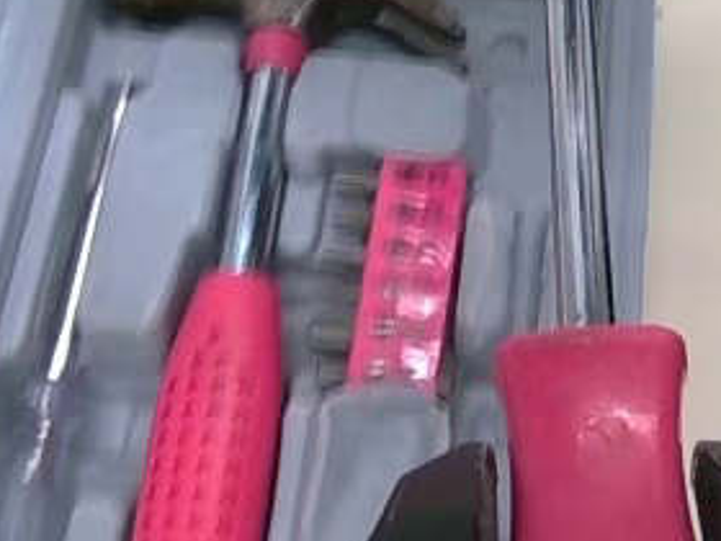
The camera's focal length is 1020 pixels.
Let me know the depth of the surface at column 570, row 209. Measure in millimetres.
around 110 mm
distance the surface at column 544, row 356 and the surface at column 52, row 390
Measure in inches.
around 4.6 in
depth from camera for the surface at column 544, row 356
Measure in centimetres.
around 9.1 cm
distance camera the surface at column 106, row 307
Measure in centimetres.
around 18.6 cm
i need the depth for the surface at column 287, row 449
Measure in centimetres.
around 17.6 cm
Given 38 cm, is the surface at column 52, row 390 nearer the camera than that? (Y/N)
Y
